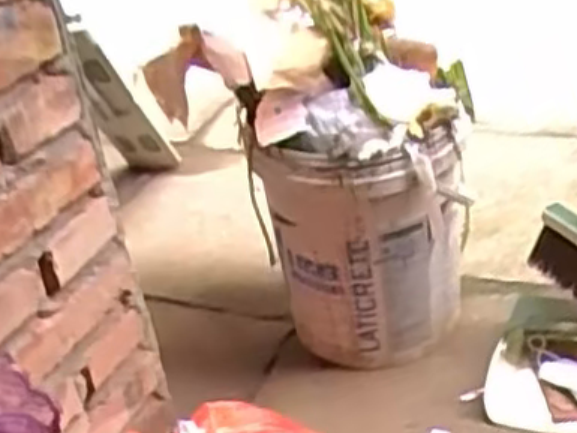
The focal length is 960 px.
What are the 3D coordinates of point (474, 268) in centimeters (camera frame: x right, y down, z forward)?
(32.0, 9.0, 163.4)

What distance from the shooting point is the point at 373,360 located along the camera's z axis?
4.771ft

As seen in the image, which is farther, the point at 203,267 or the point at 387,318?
the point at 203,267

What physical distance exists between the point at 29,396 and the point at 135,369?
254 millimetres

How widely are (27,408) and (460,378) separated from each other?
681 millimetres

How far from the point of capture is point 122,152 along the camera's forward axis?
80.61 inches

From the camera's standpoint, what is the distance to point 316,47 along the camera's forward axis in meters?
1.304

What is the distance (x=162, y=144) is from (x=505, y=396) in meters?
1.036

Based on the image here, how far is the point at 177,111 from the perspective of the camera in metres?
1.406

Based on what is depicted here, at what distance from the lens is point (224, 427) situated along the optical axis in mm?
1112

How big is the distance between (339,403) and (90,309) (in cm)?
46.9

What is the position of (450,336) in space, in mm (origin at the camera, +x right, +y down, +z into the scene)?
(250, 185, 1463)

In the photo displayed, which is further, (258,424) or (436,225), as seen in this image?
(436,225)

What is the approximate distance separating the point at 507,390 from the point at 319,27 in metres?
0.570

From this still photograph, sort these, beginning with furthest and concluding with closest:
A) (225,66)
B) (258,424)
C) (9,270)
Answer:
(225,66) → (258,424) → (9,270)

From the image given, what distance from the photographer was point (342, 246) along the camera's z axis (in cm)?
133.8

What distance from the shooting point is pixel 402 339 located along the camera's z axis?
1423 mm

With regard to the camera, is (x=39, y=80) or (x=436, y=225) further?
(x=436, y=225)

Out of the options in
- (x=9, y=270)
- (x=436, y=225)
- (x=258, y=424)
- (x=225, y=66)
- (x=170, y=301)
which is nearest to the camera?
(x=9, y=270)

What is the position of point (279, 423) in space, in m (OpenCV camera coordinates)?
(-0.011, 0.247, 1.136)

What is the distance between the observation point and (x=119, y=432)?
3.745 feet

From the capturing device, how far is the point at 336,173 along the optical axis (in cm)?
125.8

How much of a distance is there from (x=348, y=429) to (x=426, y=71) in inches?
20.39
